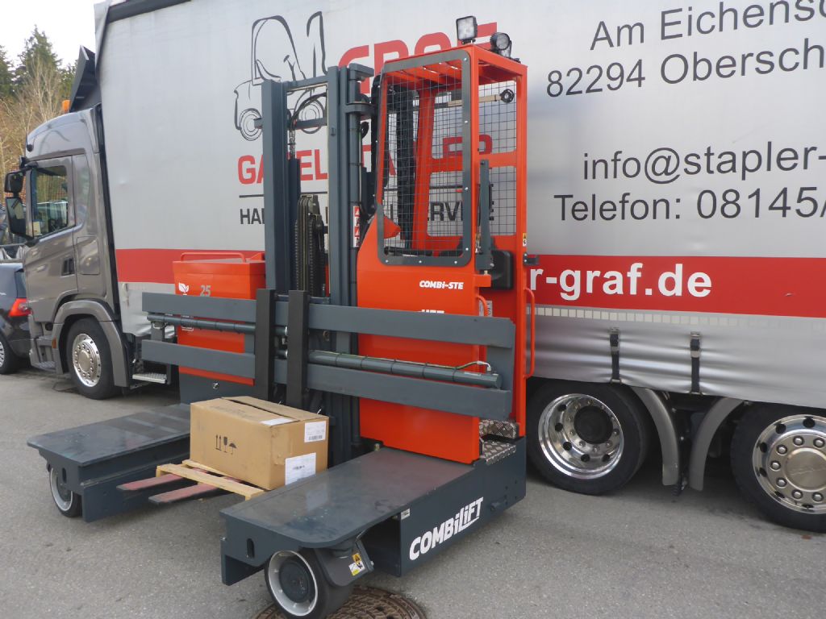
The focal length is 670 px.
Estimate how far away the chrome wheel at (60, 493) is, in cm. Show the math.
Endpoints: (48, 472), (71, 516)
Actual size ≈ 30.2 cm
Apparent size = √((71 − 48)² + (516 − 472)²) = 50 px
Distance = focal length × actual size ÷ apparent size = 670 × 30.2 ÷ 50 = 404.7 cm
